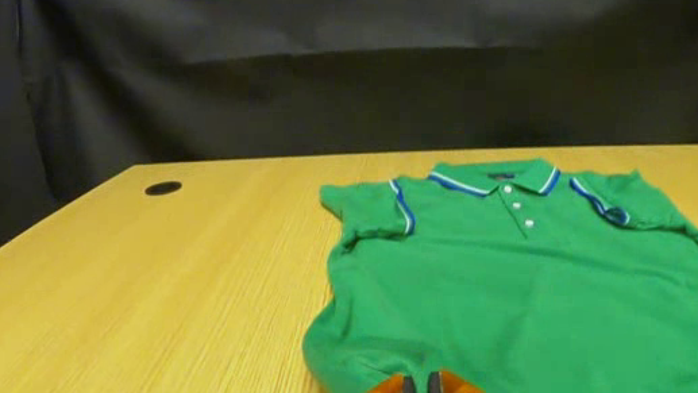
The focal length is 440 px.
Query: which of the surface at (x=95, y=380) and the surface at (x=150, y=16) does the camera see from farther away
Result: surface at (x=150, y=16)
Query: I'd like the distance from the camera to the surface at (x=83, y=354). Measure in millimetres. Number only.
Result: 226
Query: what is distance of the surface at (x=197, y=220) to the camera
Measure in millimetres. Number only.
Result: 433
